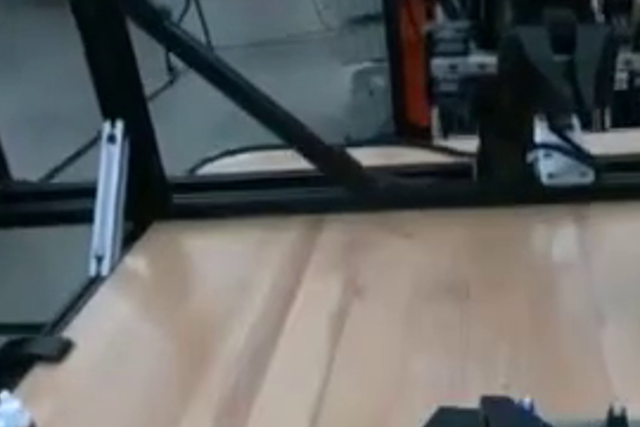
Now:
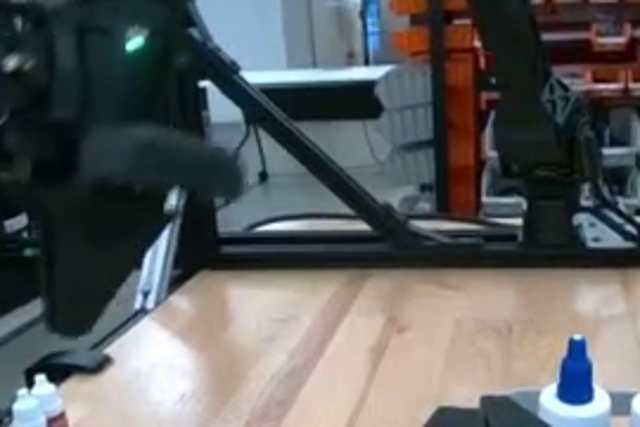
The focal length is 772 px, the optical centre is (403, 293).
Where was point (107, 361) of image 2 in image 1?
[69, 346]
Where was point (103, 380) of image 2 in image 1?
[67, 370]
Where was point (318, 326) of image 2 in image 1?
[278, 290]
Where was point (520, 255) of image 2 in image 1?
[475, 196]
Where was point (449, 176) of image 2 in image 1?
[401, 54]
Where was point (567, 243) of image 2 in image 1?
[522, 181]
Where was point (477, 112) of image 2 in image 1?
out of view
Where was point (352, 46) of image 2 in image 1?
out of view
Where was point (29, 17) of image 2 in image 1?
moved
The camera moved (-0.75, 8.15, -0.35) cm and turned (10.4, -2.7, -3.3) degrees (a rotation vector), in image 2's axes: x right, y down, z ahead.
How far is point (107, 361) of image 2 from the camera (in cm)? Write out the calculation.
In image 1: (69, 346)
Lens distortion: small
With the camera's turn undone = (69, 346) rotated by (-10.4, 2.7, 3.3) degrees = (97, 469)
Parallax in y = 469 - 361 = 108 px
Pixels from centre = 469 - 293 = 176 px
Depth = (focal length * move down - pixels from centre * move ahead) / parallax = (772 * 8.15 - 176 * (-0.35)) / 108 = (6291.8 - (-61.6)) / 108 = 6353.4 / 108 = 58.8 cm
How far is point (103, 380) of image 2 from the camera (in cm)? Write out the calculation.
In image 1: (67, 370)
Lens distortion: small
With the camera's turn undone = (67, 370) rotated by (-10.4, 2.7, 3.3) degrees = (91, 494)
Parallax in y = 494 - 380 = 114 px
Pixels from centre = 494 - 293 = 201 px
Depth = (focal length * move down - pixels from centre * move ahead) / parallax = (772 * 8.15 - 201 * (-0.35)) / 114 = (6291.8 - (-70.35)) / 114 = 6362.15 / 114 = 55.8 cm
